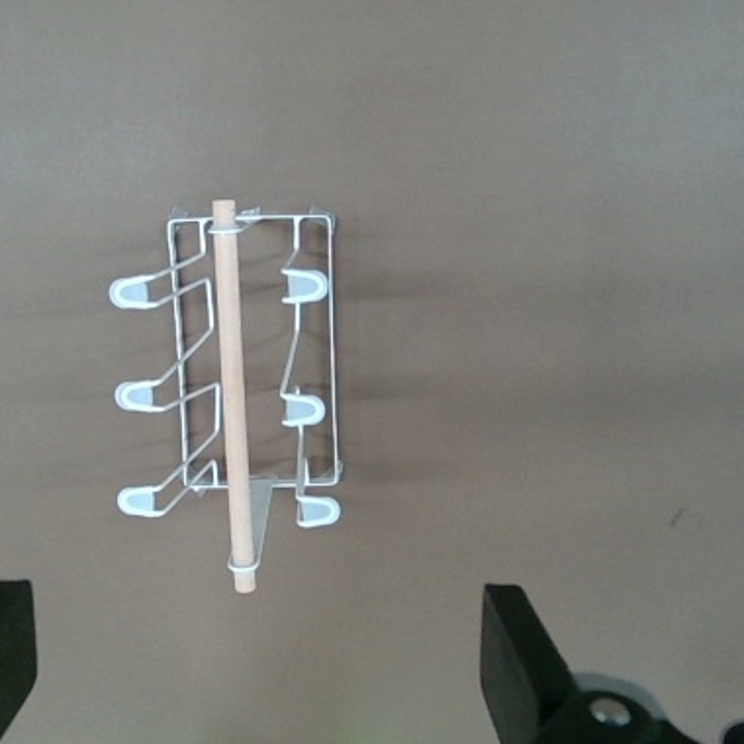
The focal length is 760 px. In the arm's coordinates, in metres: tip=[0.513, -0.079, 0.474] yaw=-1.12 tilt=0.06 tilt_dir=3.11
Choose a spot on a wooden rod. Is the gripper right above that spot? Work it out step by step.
Wooden rod: at (224, 208)
Spot straight below the gripper: (310, 335)
Offset right in the picture ~ -0.045 m
Offset up in the picture ~ 0.101 m
Picture right, in the arm's axes = (cos(yaw), sin(yaw)) = (cos(-1.12), sin(-1.12)) = (0.436, -0.900)
Picture up, in the arm's axes = (-sin(yaw), cos(yaw)) = (0.900, 0.436)
Move = offset right * picture right + offset up * picture up = -0.045 * (0.436, -0.900) + 0.101 * (0.900, 0.436) = (0.071, 0.085) m
Target = tip + move = (0.513, -0.079) + (0.071, 0.085) = (0.584, 0.006) m
Length of the move = sqrt(0.071**2 + 0.085**2) = 0.111 m
Lined up (within 0.02 m)? 0.111 >= 0.02, so no
